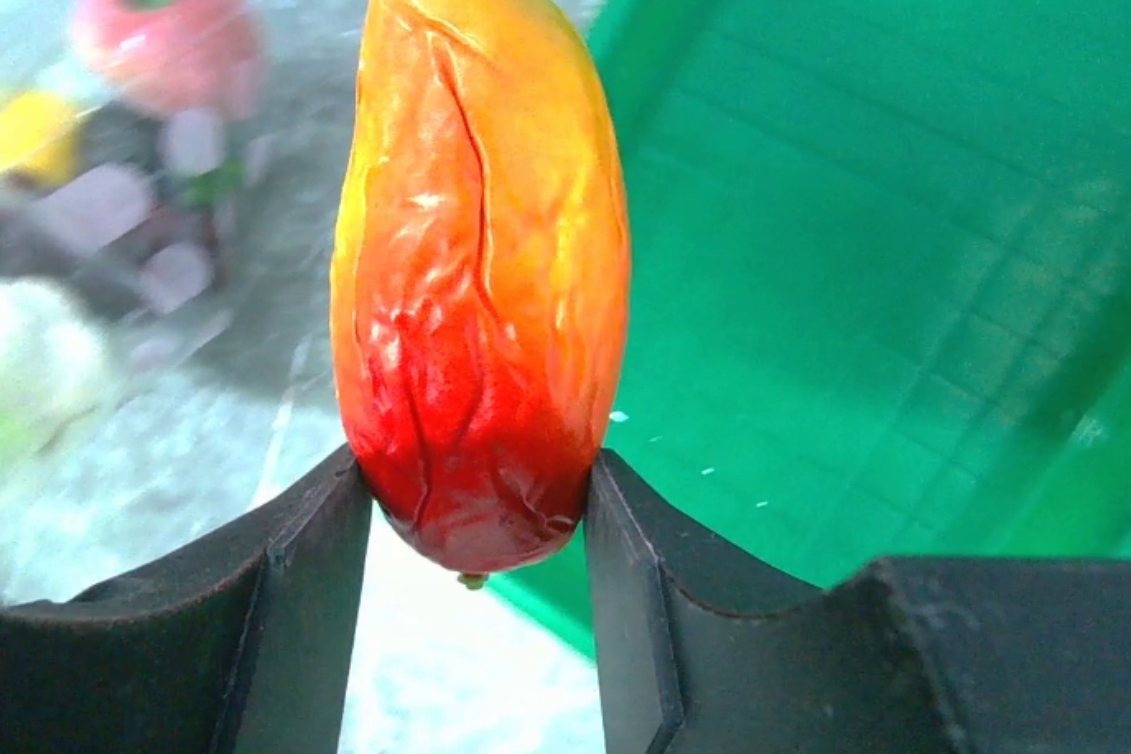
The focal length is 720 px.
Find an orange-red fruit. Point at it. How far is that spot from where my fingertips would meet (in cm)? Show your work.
Where the fingertips would meet: at (482, 460), depth ≈ 14.9 cm
Orange-red fruit: at (484, 275), depth ≈ 11.1 cm
Forward = object depth - fingertip depth = 11.1 - 14.9 = -3.8 cm
Right of the fingertips ≈ 0.2 cm
Down from the fingertips ≈ -3.3 cm
Straight-line distance = √(forward² + right² + down²) = √((-3.8)² + 0.2² + (-3.3)²) = 5.0 cm
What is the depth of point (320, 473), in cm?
12.1
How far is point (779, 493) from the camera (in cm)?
30.2
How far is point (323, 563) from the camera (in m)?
0.104
